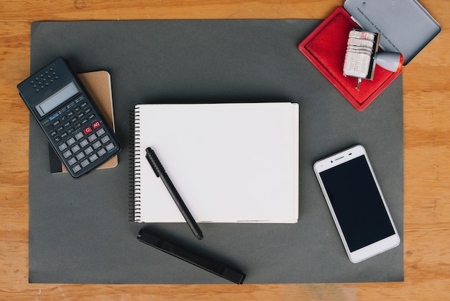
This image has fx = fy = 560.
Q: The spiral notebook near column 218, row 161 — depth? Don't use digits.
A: Seven hundred thirteen millimetres
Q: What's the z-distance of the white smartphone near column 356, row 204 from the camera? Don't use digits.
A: Seven hundred sixteen millimetres
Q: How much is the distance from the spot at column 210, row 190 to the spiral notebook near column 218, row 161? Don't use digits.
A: Thirty-eight millimetres
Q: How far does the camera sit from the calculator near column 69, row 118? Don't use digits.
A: Seven hundred six millimetres
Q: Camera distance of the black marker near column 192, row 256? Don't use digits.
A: Seven hundred fifteen millimetres
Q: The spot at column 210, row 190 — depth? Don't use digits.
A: Seven hundred thirteen millimetres
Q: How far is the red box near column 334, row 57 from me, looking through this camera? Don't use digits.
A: Seven hundred nineteen millimetres
